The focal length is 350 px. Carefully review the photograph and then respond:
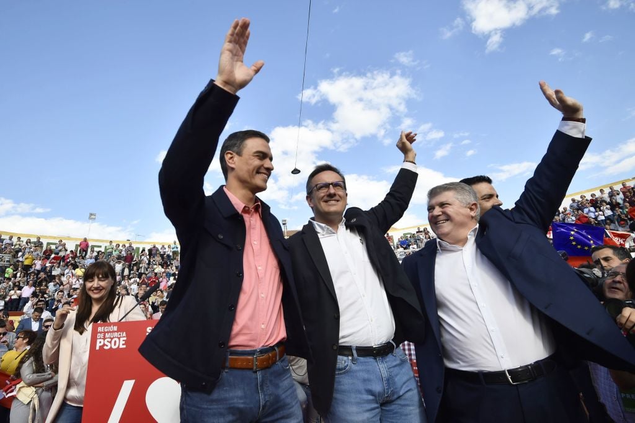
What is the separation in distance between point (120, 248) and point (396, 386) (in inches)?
1059

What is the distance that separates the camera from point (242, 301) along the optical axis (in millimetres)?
1733

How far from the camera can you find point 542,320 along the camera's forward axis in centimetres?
212

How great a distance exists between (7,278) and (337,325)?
22.2m

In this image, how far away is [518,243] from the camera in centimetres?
215

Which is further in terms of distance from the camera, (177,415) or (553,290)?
(177,415)

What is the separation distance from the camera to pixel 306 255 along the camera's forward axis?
2.34 meters

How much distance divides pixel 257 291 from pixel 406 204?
5.62 feet

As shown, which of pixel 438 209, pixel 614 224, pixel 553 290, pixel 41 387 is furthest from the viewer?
pixel 614 224

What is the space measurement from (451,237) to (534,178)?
2.18 ft

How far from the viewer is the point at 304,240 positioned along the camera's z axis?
239cm

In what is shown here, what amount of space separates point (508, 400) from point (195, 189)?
1969 mm

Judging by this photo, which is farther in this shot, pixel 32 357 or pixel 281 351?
pixel 32 357

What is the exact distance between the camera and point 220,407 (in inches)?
60.1

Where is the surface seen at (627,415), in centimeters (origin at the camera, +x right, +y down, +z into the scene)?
(225, 149, 255)

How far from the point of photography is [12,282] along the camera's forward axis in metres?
16.2

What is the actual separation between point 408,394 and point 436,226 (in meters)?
1.10

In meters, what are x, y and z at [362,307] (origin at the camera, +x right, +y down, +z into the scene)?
(0.28, 0.61, 2.21)

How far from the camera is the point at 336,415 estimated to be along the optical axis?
201 centimetres

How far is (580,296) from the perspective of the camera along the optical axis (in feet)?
6.35

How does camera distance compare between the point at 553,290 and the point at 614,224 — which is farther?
the point at 614,224

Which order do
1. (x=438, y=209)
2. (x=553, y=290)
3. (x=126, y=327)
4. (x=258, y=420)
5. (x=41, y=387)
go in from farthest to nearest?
(x=41, y=387)
(x=126, y=327)
(x=438, y=209)
(x=553, y=290)
(x=258, y=420)

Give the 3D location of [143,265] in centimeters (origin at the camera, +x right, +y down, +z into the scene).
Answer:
(-1081, 337, 2177)
